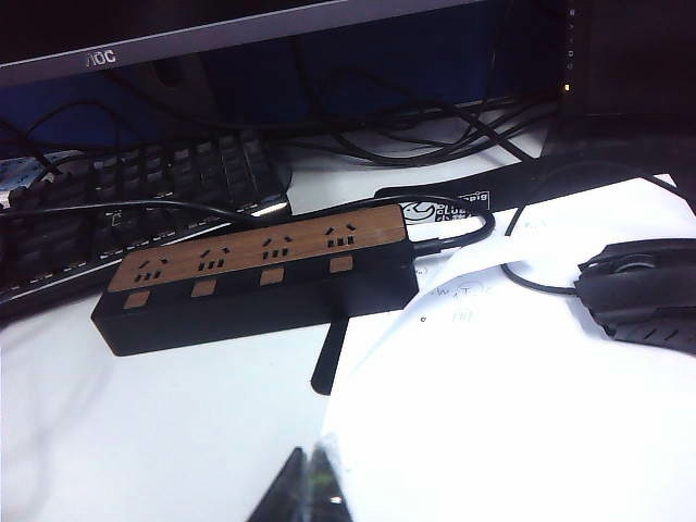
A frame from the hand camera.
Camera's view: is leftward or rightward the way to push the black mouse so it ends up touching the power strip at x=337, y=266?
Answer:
leftward
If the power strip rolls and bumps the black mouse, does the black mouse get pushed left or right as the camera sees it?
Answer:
right
